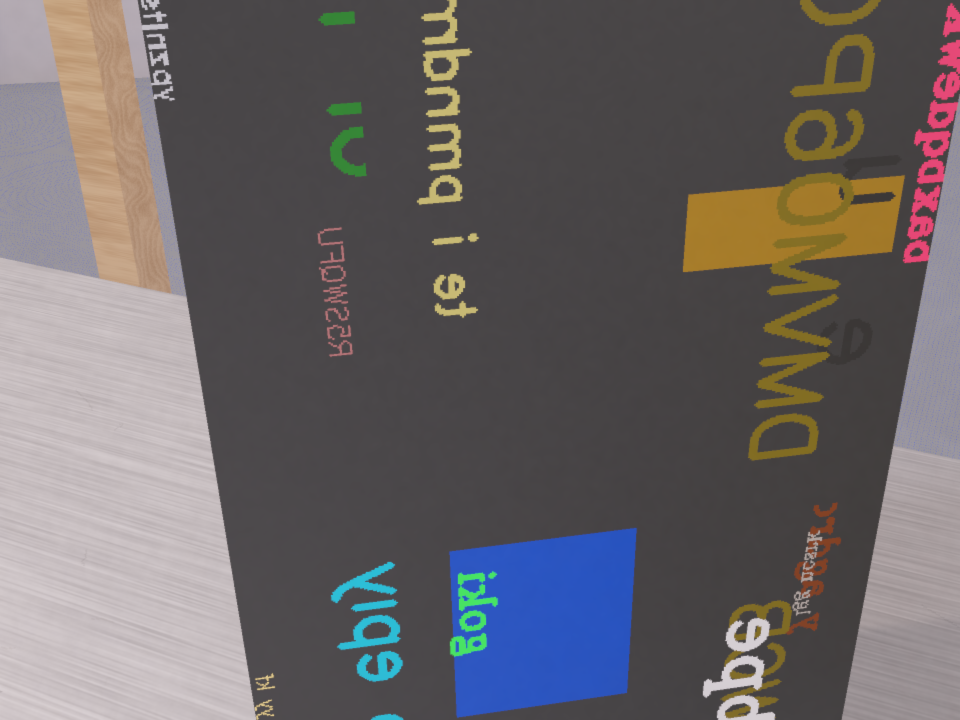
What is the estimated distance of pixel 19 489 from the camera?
1.094 feet

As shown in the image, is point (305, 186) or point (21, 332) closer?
point (305, 186)

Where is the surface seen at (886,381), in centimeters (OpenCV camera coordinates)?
(5.4, 0.3, 16.1)

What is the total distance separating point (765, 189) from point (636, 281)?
0.019 meters

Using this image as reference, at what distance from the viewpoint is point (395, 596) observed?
6.53 inches

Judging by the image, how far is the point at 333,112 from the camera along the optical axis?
13.0cm

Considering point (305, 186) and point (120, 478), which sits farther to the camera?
point (120, 478)

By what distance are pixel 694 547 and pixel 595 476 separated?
0.068 feet

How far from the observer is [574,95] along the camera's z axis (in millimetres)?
134

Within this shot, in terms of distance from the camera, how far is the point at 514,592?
169mm

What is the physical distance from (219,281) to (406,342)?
0.077 ft

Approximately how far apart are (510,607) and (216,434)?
50mm

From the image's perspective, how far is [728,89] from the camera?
0.447ft

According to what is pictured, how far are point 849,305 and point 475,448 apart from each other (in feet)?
0.168

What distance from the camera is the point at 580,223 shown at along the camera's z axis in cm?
14.2

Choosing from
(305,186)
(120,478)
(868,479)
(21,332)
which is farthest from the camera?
(21,332)

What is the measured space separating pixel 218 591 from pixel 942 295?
216.9 cm

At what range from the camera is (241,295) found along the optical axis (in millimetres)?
139

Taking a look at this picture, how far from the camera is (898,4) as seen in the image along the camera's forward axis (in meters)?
0.135

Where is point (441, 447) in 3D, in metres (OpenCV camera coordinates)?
(-0.005, 0.011, 0.155)

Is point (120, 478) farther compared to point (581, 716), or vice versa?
point (120, 478)

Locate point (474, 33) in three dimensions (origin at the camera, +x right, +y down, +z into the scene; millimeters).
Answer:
(-1, -35, 128)

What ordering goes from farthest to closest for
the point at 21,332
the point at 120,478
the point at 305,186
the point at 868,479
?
1. the point at 21,332
2. the point at 120,478
3. the point at 868,479
4. the point at 305,186
